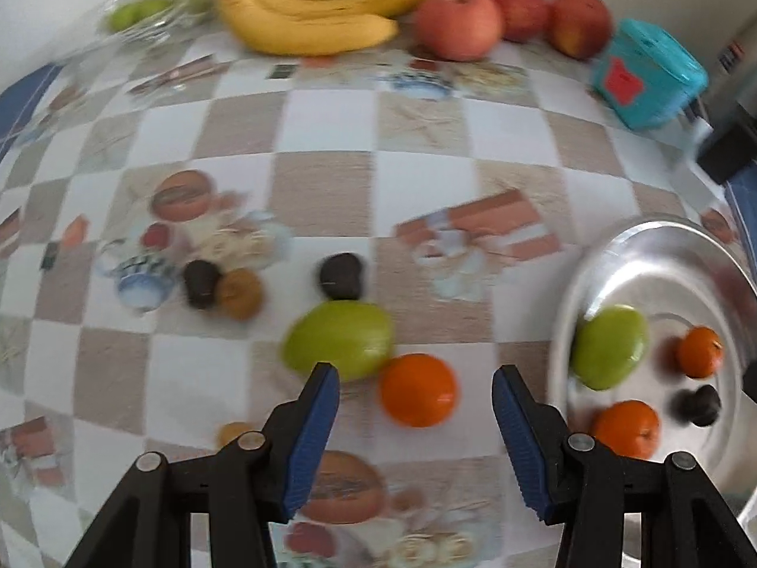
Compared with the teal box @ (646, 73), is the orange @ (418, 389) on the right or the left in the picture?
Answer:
left
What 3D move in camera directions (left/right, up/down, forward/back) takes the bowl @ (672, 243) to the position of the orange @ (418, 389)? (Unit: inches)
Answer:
left 7.1 / down 2.8 / back 2.2
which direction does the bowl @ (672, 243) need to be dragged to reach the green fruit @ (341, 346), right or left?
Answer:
left
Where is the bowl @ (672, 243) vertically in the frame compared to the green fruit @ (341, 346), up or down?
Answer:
up
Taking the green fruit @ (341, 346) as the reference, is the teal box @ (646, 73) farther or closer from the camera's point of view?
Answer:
farther
